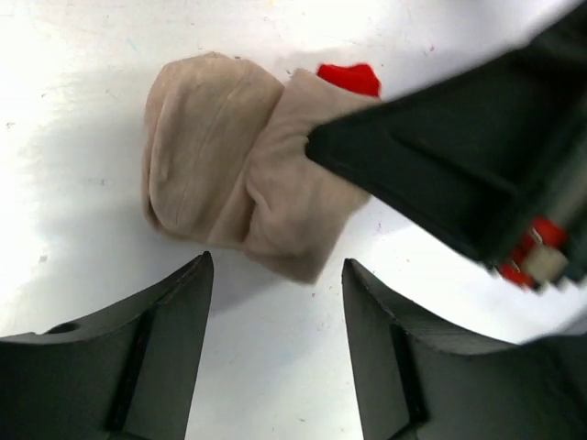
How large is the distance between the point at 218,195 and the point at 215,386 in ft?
0.330

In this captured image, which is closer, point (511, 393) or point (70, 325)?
point (511, 393)

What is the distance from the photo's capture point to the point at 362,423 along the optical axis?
0.109 m

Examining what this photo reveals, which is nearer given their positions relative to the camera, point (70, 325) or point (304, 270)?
point (70, 325)

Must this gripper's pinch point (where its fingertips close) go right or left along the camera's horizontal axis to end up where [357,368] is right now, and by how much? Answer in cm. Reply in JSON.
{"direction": "right", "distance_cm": 2.7}

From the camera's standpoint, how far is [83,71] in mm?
130

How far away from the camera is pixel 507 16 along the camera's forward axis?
0.235m

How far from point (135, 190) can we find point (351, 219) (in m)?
0.115

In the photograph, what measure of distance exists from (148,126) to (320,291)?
4.86 inches

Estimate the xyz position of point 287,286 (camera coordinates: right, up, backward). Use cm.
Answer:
(-0.2, -3.4, -19.3)

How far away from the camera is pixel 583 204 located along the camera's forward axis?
9.0 centimetres

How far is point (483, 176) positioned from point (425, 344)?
6.6 cm

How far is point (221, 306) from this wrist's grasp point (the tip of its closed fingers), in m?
0.046

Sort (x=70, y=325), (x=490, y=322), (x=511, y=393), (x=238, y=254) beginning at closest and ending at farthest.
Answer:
(x=511, y=393) < (x=70, y=325) < (x=238, y=254) < (x=490, y=322)

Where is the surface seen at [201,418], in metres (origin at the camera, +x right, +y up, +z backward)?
(-0.047, -0.101, -0.183)

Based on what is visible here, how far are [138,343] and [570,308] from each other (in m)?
0.445

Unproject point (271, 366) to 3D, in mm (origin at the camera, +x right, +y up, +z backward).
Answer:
(-11, -80, -198)

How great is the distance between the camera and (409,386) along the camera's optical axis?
66 millimetres

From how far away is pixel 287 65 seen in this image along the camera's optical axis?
16.8 centimetres

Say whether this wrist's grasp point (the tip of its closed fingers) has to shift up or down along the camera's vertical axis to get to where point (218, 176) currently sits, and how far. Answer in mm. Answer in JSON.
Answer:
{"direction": "up", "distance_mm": 37}

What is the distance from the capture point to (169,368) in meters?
0.097

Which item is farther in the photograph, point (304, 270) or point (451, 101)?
point (304, 270)

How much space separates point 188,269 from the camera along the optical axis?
123 millimetres

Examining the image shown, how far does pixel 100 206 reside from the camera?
141 millimetres

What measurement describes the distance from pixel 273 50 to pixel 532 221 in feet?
0.415

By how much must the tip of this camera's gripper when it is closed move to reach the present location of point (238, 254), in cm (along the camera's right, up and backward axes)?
(-2.0, 0.2, -2.6)

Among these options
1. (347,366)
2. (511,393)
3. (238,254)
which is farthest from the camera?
(347,366)
